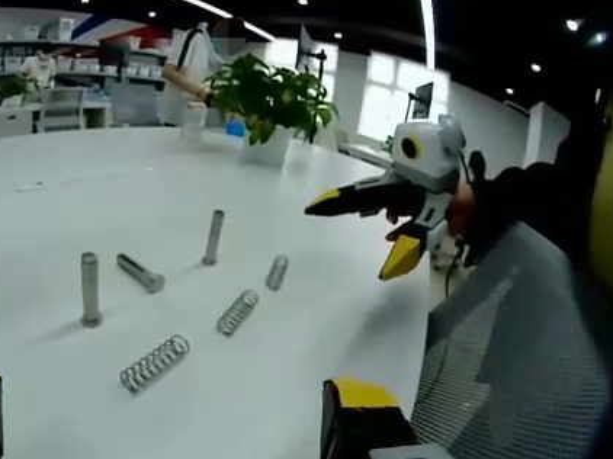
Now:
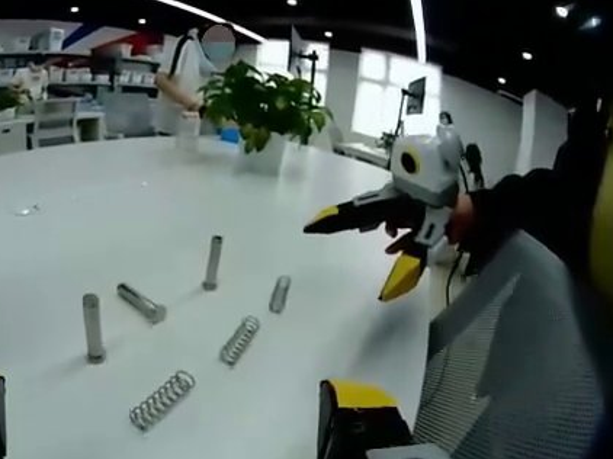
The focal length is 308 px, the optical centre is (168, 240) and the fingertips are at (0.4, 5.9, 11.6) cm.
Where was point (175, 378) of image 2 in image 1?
[169, 342]
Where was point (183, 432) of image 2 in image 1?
[176, 397]
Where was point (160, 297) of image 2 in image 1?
[159, 269]
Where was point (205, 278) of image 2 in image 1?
[205, 254]
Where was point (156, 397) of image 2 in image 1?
[149, 359]
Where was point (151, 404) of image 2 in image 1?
[144, 366]
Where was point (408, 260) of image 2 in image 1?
[408, 241]
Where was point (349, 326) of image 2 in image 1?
[347, 307]
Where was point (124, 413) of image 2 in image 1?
[114, 374]
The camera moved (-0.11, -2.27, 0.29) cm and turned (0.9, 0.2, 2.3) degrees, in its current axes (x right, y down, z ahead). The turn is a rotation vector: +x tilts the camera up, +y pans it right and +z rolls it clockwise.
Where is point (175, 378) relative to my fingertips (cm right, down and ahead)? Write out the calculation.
Same point in image 1: (169, 342)
Lens distortion: too large to triangulate
Depth by eye ≈ 20.5 cm
Right of the camera ≈ 0.5 cm
Down from the camera ≈ 9.9 cm
Offset = (right, down, depth) - fingertips = (0.5, 9.9, 20.5) - (0.4, 5.9, 11.6) = (0.1, 4.0, 8.9) cm
If I closed now, would that point be between the fingertips? no
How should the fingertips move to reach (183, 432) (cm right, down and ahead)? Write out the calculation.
Same point in image 1: (176, 397)
Lens distortion: too large to triangulate
Depth by eye ≈ 17.3 cm
Right of the camera ≈ 1.0 cm
Down from the camera ≈ 12.5 cm
Offset = (right, down, depth) - fingertips = (1.0, 12.5, 17.3) - (0.4, 5.9, 11.6) = (0.6, 6.6, 5.7) cm
If I closed now, would that point be between the fingertips? no
